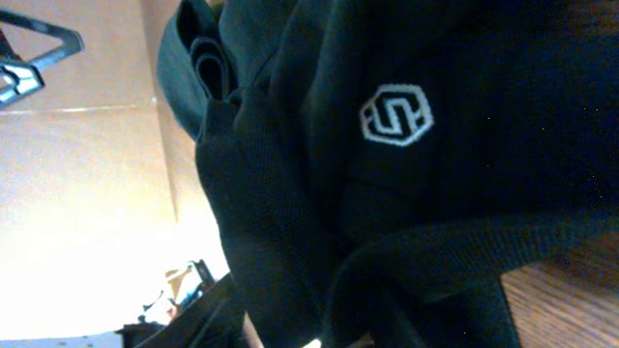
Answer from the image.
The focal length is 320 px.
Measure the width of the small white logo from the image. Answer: roughly 20 mm
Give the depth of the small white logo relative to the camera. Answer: roughly 87 mm
